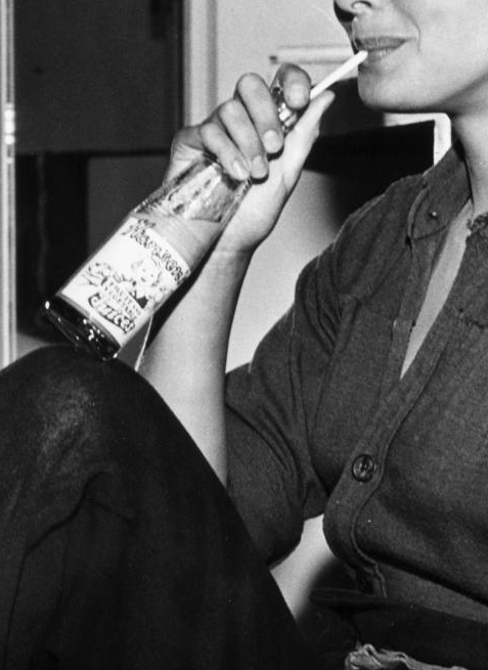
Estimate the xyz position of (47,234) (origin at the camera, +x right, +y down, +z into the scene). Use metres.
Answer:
(-0.25, -0.13, 1.97)

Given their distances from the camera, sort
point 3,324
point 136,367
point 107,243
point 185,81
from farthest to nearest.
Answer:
point 3,324, point 185,81, point 136,367, point 107,243

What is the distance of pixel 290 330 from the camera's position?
1.26 meters

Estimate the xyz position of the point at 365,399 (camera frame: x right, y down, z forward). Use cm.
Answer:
(9, 5, 115)

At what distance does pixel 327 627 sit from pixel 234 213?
314 millimetres

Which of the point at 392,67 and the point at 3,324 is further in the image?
the point at 3,324

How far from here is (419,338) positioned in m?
1.12

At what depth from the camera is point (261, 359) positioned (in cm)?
127

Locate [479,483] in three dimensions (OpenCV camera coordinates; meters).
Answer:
(0.15, 0.10, 1.00)

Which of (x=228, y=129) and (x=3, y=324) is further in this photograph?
(x=3, y=324)

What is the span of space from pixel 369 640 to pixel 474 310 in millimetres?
246

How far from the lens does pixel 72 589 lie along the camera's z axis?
1.03 meters

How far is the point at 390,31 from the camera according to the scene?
3.51 ft

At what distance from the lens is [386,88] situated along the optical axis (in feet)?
3.52

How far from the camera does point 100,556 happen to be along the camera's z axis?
40.3 inches

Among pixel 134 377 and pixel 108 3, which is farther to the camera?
pixel 108 3

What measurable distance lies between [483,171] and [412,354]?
14 cm

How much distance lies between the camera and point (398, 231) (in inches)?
48.0

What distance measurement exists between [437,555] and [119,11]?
1.34m

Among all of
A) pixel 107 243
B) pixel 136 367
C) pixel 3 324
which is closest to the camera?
pixel 107 243

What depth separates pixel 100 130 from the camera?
228 centimetres

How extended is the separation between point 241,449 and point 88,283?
288mm

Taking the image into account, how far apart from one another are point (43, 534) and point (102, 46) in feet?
4.87
